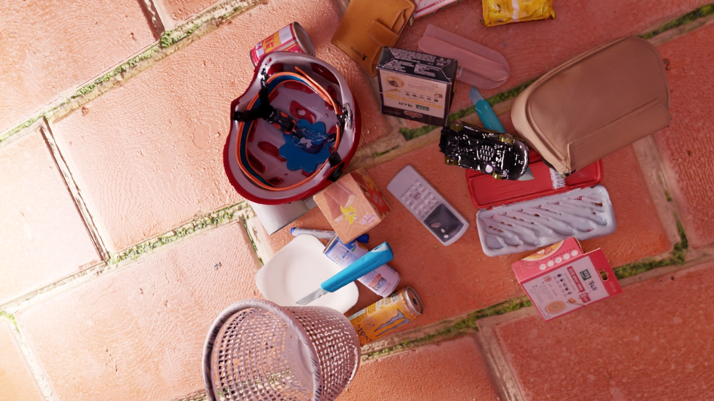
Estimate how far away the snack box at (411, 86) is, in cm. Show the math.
Edges: (377, 77), (454, 93)
Real span ~ 12.1 cm
Span in the image = sqrt((454 - 377)**2 + (93 - 77)**2) = 79 px
Focal length ~ 510 px
Distance = focal length * real span / span in the image = 510 * 12.1 / 79 = 78.1 cm
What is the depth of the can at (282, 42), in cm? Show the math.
Edges: (249, 54), (312, 43)
Real span ~ 10.7 cm
Span in the image = sqrt((312 - 249)**2 + (54 - 43)**2) = 64 px
Distance = focal length * real span / span in the image = 510 * 10.7 / 64 = 85.3 cm
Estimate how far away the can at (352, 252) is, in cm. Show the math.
Edges: (330, 239), (395, 289)
Real span ~ 14.1 cm
Span in the image = sqrt((395 - 330)**2 + (289 - 239)**2) = 82 px
Distance = focal length * real span / span in the image = 510 * 14.1 / 82 = 87.7 cm
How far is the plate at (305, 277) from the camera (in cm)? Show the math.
Edges: (286, 244), (345, 312)
Real span ~ 16.6 cm
Span in the image = sqrt((345 - 286)**2 + (312 - 244)**2) = 90 px
Distance = focal length * real span / span in the image = 510 * 16.6 / 90 = 94.1 cm
